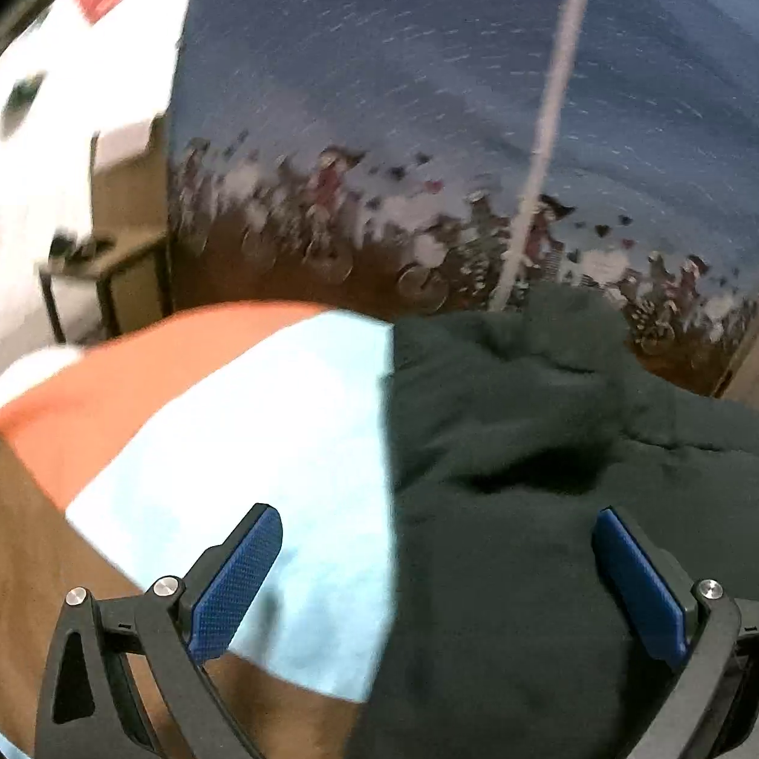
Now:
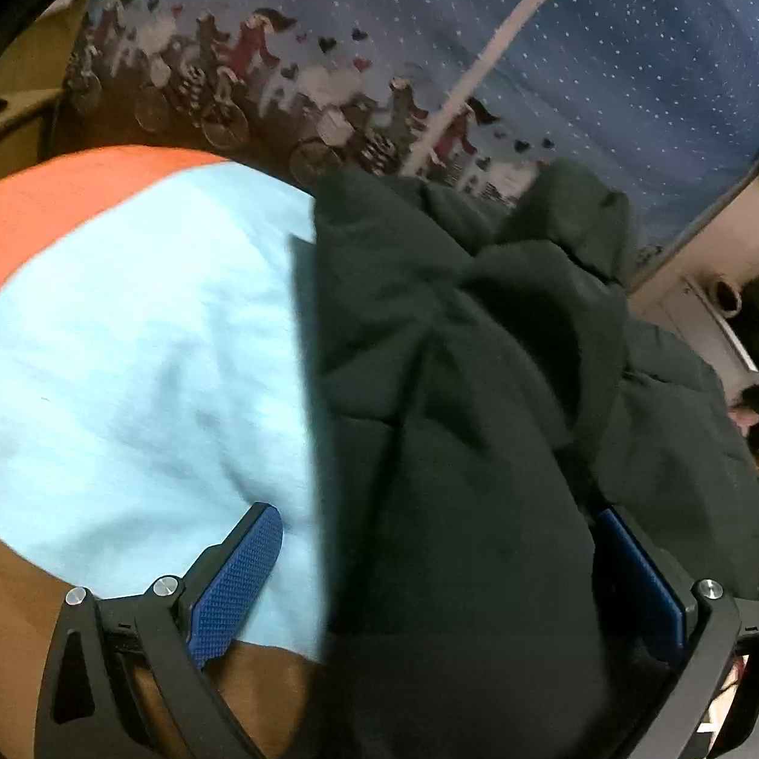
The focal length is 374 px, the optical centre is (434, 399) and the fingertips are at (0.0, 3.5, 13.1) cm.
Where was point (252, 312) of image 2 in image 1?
[346, 448]
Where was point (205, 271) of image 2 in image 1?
[308, 417]
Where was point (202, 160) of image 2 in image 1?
[301, 315]
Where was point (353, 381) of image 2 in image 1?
[416, 495]
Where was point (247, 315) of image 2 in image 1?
[342, 451]
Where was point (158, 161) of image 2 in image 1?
[265, 318]
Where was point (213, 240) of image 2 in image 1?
[312, 390]
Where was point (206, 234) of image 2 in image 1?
[306, 386]
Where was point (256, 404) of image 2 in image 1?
[349, 521]
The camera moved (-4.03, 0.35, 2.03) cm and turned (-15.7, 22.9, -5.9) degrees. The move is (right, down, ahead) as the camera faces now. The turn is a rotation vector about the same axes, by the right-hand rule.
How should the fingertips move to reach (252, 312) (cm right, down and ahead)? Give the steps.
In image 1: (346, 448)
Lens distortion: too large to triangulate
Depth by eye ≈ 13.0 cm
Right of the camera ≈ -7.1 cm
Down from the camera ≈ -3.4 cm
From the fingertips = (right, down, depth) − fingertips = (-7.1, -3.4, 13.0) − (0.0, 3.5, 13.1) = (-7.1, -6.9, -0.1) cm
If I closed now, would that point be between the fingertips? no
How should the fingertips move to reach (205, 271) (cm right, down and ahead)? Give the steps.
In image 1: (308, 417)
Lens distortion: too large to triangulate
Depth by eye ≈ 12.1 cm
Right of the camera ≈ -9.0 cm
Down from the camera ≈ -5.1 cm
From the fingertips = (right, down, depth) − fingertips = (-9.0, -5.1, 12.1) − (0.0, 3.5, 13.1) = (-9.0, -8.6, -1.0) cm
If I closed now, would that point be between the fingertips? no
